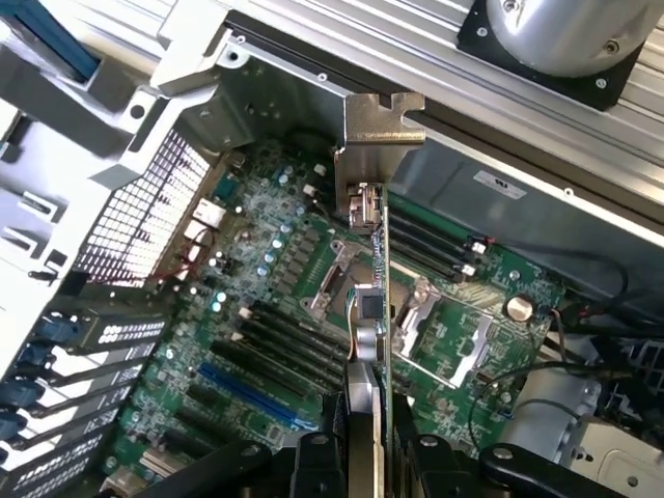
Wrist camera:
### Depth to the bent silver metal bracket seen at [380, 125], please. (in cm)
11 cm.

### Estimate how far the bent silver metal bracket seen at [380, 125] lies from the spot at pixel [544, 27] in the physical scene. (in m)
0.33 m.

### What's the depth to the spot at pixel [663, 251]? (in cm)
20 cm.

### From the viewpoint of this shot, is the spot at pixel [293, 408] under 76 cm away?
Yes.

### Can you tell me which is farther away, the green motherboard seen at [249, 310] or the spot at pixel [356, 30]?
The spot at pixel [356, 30].

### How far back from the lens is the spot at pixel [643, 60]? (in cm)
38 cm.

